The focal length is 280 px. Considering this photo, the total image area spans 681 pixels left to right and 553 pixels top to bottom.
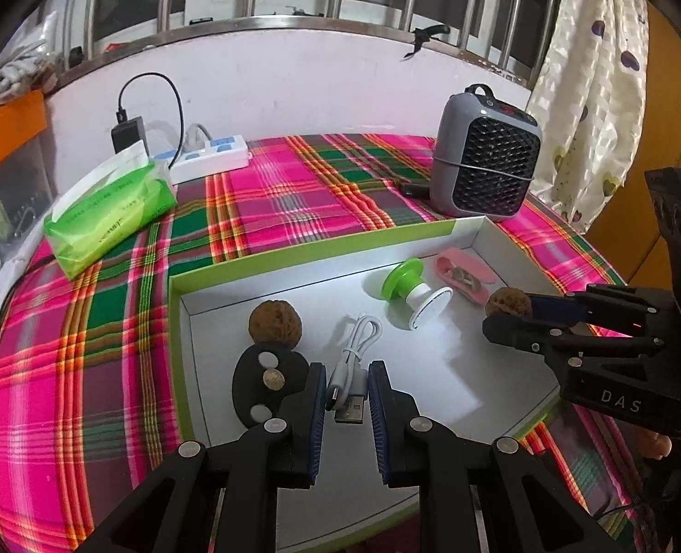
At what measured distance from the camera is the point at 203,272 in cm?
14.4

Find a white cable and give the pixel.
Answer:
[352, 353]

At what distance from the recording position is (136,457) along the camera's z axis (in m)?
0.094

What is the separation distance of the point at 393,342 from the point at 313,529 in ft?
0.368

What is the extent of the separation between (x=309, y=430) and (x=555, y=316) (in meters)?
0.160

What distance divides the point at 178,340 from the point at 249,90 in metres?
0.421

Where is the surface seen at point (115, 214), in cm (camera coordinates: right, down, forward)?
(-20.3, -6.1, 19.2)

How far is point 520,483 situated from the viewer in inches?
1.72

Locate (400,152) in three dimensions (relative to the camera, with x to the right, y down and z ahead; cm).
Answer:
(9.4, -20.0, 41.4)

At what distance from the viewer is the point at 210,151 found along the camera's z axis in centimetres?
30.3

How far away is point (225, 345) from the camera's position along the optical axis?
14.8cm

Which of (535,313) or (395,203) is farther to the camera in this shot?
(395,203)

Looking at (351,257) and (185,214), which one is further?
(185,214)

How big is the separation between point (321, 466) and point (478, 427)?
0.284 feet

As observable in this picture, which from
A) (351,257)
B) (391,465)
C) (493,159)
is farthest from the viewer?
(493,159)

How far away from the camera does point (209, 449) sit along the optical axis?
0.064 metres

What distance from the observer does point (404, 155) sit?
1.332 ft

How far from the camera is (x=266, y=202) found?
26.1 centimetres
